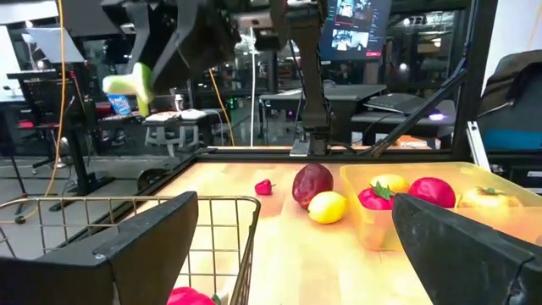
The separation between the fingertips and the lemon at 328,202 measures thirty-five centimetres.
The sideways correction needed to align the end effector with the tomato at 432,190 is twenty-three centimetres right.
